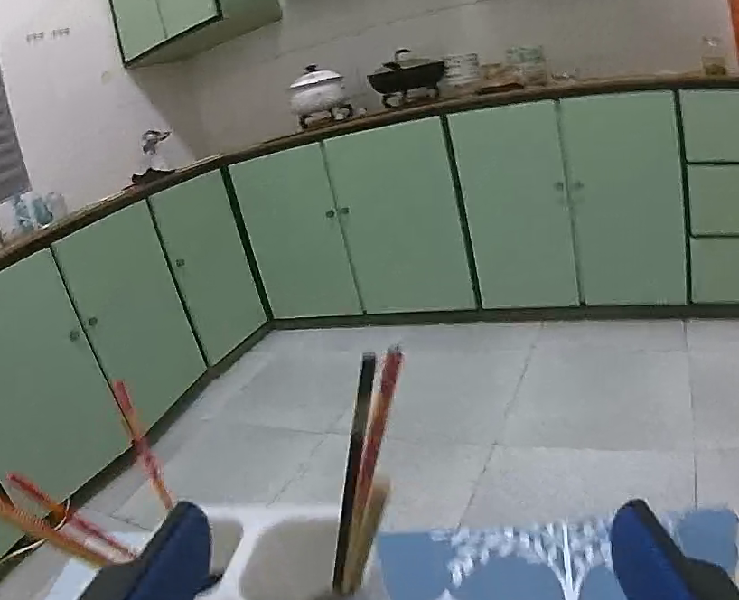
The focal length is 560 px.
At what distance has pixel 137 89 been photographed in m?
2.42

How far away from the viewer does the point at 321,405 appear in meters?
1.73

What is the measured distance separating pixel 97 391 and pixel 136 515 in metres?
0.42

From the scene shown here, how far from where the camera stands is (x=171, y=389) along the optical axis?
1.86m

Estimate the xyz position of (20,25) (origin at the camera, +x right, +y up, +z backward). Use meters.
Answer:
(-1.502, 1.211, -1.809)

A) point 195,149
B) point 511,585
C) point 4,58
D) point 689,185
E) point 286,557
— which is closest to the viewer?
point 286,557

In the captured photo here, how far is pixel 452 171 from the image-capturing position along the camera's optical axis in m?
1.79

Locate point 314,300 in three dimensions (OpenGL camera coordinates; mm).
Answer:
(-225, 0, -2282)

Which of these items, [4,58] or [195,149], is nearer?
[4,58]

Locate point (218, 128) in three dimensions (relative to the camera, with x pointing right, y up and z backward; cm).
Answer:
(-80.7, 91.8, -277.8)

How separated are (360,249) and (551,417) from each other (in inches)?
39.61

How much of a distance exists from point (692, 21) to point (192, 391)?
7.858ft

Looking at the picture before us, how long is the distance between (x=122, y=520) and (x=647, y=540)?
1601mm

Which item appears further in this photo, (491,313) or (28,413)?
(491,313)

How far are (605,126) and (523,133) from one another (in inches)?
10.22

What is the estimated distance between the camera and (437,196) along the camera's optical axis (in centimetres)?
185.7

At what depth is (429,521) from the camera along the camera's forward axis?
1.14m

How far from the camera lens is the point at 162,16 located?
83.43 inches

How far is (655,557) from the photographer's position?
0.09m

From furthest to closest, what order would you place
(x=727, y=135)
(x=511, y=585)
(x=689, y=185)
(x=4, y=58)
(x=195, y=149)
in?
(x=195, y=149) → (x=4, y=58) → (x=689, y=185) → (x=727, y=135) → (x=511, y=585)

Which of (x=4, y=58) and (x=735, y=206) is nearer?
(x=735, y=206)

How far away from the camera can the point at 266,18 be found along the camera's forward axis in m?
2.33

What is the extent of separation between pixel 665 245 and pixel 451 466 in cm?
98.1
